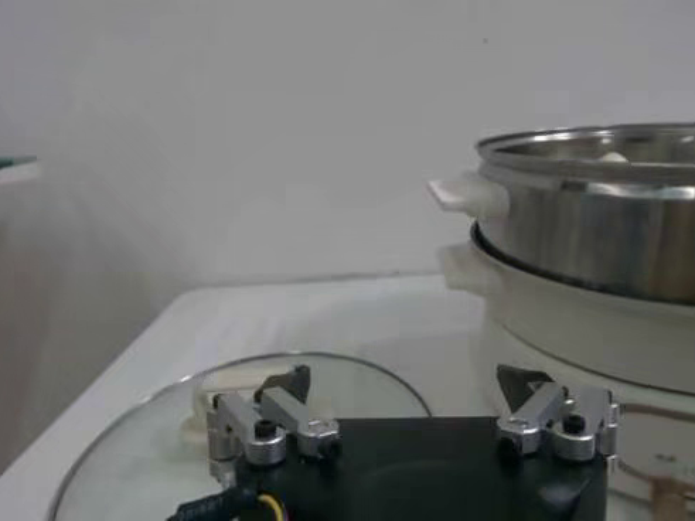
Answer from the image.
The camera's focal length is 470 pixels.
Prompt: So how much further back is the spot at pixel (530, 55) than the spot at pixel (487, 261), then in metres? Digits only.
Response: 0.270

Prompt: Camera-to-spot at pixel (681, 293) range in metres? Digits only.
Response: 0.229

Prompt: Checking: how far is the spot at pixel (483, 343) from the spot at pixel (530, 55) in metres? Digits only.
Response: 0.423

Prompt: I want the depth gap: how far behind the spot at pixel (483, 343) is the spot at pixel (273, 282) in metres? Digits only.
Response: 0.342

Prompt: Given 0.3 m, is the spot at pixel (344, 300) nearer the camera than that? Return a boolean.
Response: false

